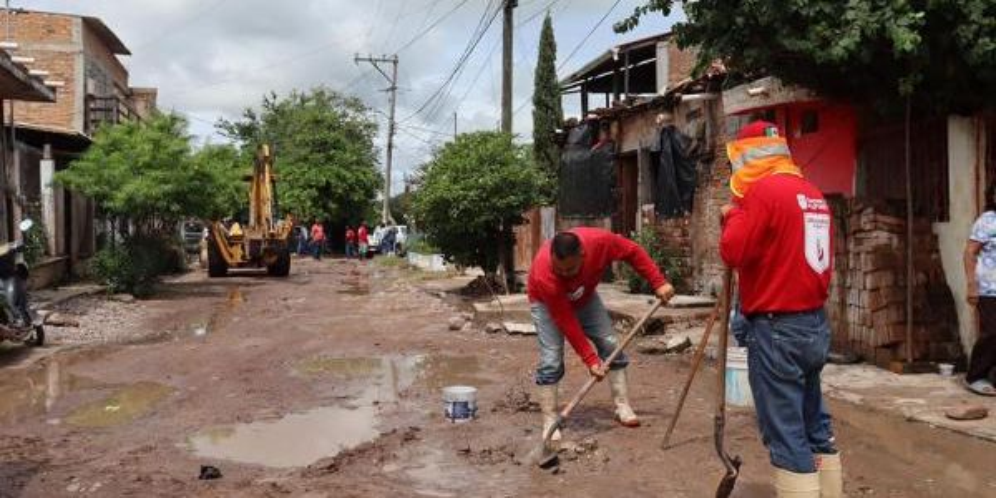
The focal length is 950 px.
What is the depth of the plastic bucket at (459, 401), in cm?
678.5
